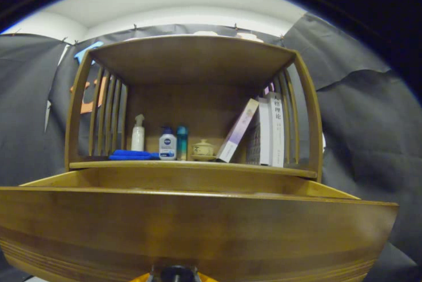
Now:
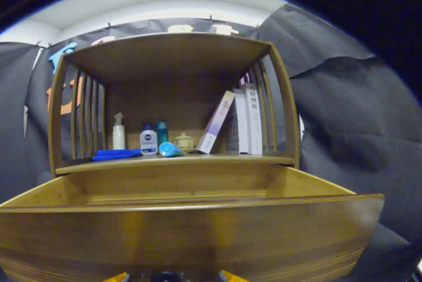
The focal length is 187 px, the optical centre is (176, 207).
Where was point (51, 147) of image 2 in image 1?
[68, 141]
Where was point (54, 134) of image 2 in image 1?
[72, 128]
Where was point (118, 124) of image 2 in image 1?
[138, 126]
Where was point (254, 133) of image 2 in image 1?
[276, 144]
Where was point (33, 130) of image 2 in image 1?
[54, 125]
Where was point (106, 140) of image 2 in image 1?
[124, 142]
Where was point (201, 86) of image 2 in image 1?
[225, 94]
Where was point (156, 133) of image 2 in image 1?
[176, 138]
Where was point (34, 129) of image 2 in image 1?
[54, 124]
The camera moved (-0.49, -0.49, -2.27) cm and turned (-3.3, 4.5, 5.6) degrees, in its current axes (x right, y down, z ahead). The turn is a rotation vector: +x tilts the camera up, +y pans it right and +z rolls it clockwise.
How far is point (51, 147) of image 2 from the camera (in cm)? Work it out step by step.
Match in image 1: (68, 141)
Lens distortion: too large to triangulate
Estimated depth ~ 33.8 cm
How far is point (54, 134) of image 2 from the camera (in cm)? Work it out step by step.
Match in image 1: (72, 128)
Lens distortion: too large to triangulate
Estimated depth ~ 33.8 cm
